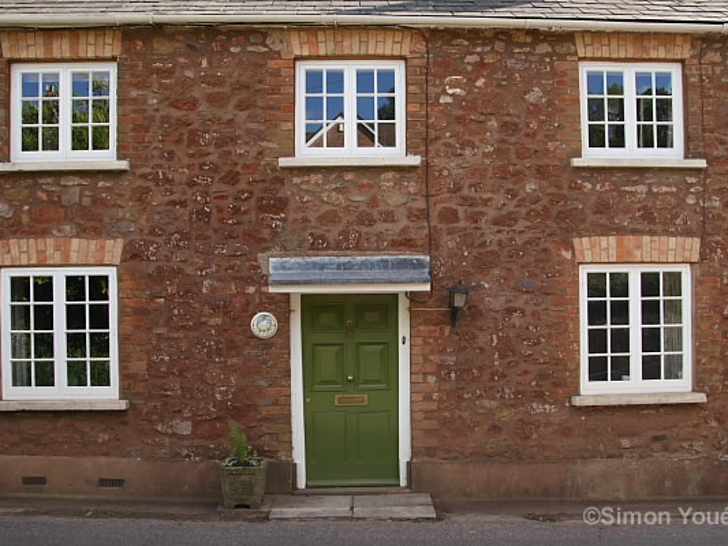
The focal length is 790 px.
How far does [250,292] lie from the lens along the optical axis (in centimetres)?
874

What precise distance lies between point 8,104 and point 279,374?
4246 millimetres

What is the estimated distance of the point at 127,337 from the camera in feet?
28.7

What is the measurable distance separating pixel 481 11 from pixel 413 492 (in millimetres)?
5402

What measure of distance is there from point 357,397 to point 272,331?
1218 millimetres

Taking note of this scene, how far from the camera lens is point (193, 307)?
874cm

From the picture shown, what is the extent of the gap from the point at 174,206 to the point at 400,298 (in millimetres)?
2714

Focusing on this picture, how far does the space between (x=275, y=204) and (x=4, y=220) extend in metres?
2.98

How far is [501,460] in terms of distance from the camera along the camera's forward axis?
883 centimetres

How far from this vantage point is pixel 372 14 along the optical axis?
28.4 ft

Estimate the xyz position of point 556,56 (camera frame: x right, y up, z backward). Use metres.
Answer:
(2.16, 2.43, -8.93)

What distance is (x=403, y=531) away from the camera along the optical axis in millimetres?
7662

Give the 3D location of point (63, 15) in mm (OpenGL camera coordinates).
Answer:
(-3227, 2765, -8482)

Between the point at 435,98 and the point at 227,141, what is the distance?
2354mm

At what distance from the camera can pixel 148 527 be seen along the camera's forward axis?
774cm

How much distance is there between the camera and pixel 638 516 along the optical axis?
27.2 feet

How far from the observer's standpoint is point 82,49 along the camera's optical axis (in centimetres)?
872

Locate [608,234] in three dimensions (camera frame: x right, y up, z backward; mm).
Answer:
(2731, 435, -8903)
